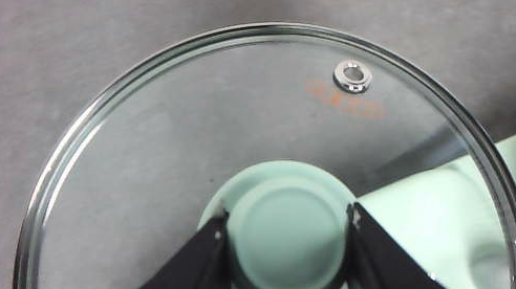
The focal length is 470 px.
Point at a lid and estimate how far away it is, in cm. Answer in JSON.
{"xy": [233, 102], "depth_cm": 16.9}
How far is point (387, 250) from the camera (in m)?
0.09
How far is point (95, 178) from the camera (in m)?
0.16
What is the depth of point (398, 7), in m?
0.44
